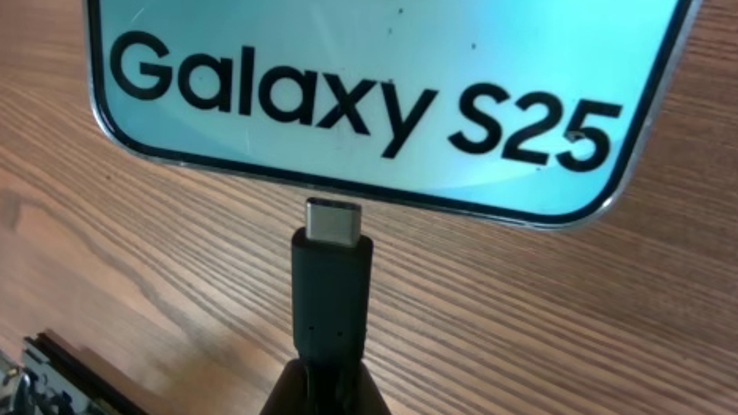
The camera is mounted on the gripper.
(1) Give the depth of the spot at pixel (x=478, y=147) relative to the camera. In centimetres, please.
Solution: approx. 6.3 centimetres
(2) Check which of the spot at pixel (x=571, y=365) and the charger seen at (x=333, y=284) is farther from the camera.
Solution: the spot at pixel (x=571, y=365)
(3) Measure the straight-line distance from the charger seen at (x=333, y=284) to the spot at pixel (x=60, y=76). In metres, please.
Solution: approx. 0.468 metres
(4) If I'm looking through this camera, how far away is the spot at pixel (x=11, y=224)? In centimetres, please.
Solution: approx. 49.6 centimetres
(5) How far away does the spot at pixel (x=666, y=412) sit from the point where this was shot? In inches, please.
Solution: approx. 9.9 inches
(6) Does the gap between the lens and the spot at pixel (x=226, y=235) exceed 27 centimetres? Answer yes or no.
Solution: yes
